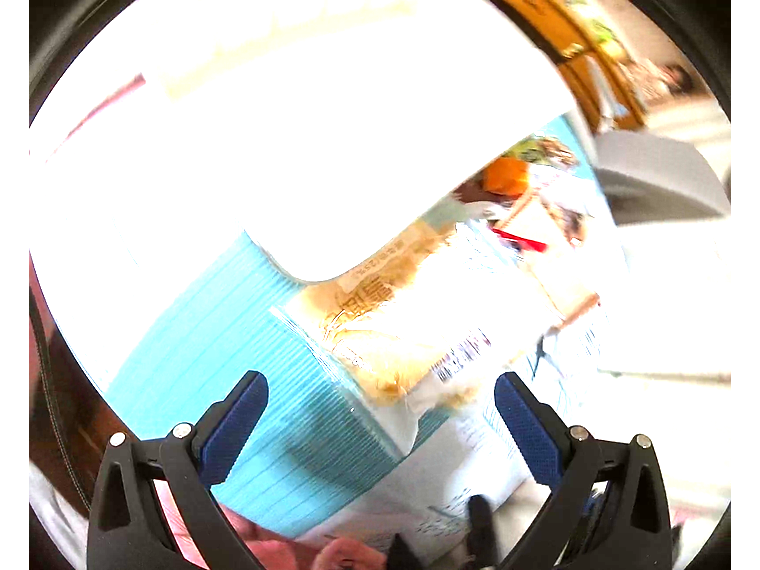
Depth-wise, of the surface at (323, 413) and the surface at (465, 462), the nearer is the surface at (323, 413).
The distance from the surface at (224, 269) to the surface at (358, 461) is 19cm.
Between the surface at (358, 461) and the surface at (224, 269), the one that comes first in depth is the surface at (224, 269).
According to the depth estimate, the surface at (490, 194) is 21cm from the camera.
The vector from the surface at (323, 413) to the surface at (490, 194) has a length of 23cm.
